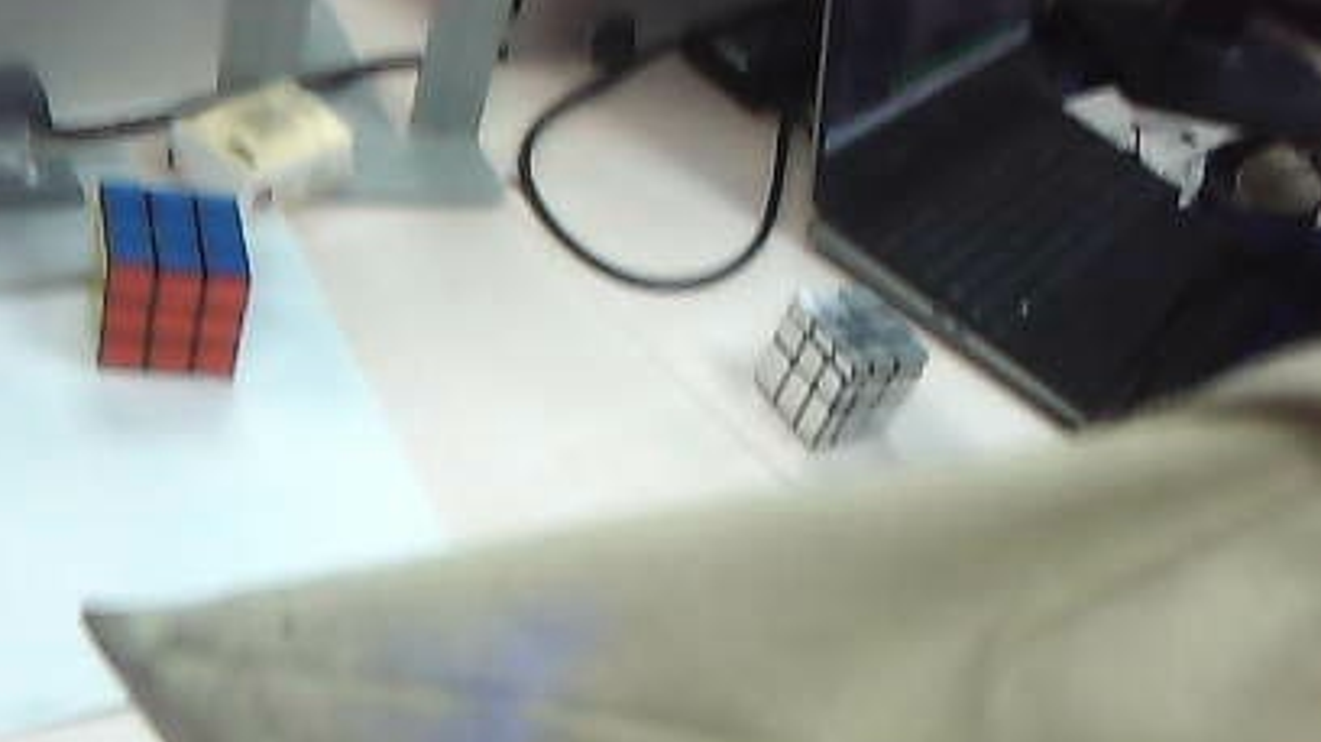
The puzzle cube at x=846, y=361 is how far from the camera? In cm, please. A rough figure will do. roughly 76cm
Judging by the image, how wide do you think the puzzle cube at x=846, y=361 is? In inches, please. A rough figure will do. roughly 3in
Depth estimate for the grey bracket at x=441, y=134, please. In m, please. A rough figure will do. roughly 0.85m
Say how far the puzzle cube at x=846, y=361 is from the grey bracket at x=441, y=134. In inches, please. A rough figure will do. roughly 11in
